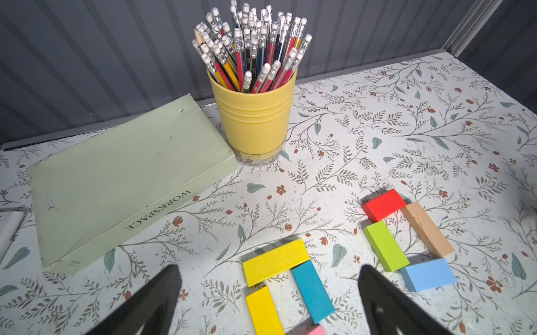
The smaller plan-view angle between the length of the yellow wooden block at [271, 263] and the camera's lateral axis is 20 degrees.
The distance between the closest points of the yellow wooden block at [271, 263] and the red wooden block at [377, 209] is 11.4 cm.
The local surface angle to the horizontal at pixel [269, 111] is 87 degrees.
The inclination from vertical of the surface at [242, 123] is 3 degrees.
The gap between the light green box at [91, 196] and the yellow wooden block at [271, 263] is 12.5 cm.
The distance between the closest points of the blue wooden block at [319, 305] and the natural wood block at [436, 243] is 16.3 cm.
